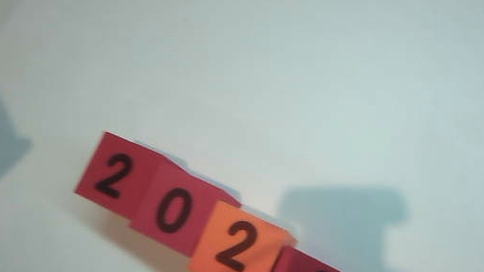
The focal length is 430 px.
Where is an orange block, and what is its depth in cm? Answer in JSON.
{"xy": [238, 248], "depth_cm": 27.4}
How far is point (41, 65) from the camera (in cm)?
39.8
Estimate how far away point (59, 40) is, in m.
0.399
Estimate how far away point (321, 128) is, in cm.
33.0
